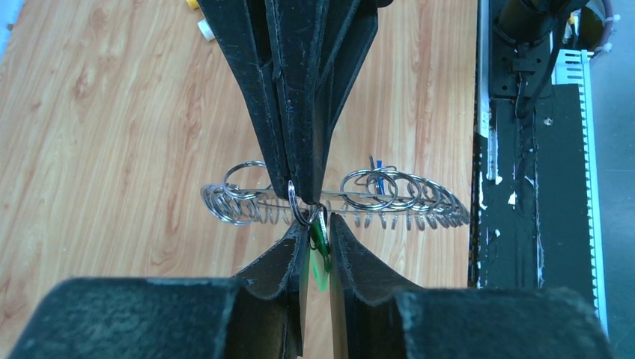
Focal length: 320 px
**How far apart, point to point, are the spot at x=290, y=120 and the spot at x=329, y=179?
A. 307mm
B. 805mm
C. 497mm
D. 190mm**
A.

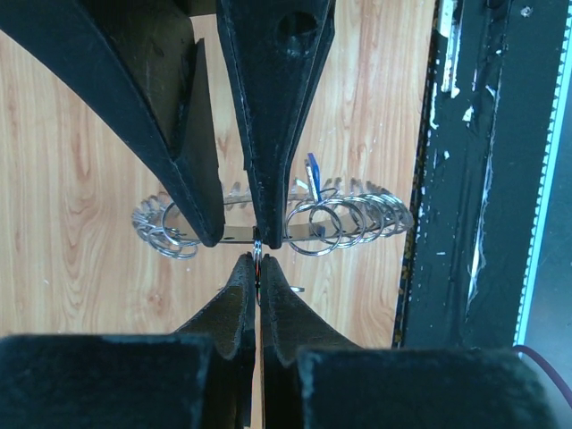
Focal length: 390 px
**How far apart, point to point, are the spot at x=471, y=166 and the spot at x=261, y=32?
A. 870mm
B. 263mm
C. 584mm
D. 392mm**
D.

